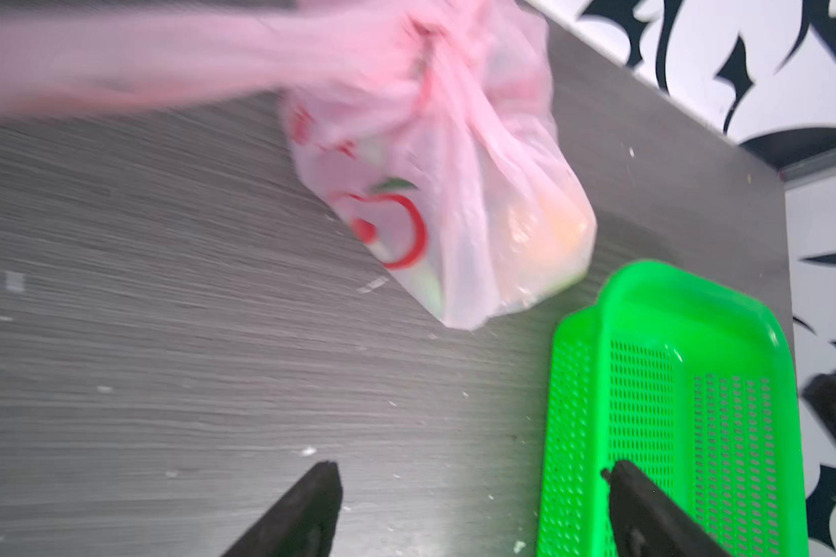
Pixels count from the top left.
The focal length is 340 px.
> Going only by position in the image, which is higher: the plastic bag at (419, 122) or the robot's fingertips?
The plastic bag at (419, 122)
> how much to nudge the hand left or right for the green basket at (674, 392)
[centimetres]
Right 25 cm
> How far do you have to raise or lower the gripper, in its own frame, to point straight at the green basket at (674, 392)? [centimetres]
Down 19 cm
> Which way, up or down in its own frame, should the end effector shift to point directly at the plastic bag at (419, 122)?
Up
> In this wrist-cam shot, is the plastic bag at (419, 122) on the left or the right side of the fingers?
Left
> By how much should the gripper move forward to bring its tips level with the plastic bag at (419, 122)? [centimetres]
14 cm
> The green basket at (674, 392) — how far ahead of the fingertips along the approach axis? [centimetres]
24 cm
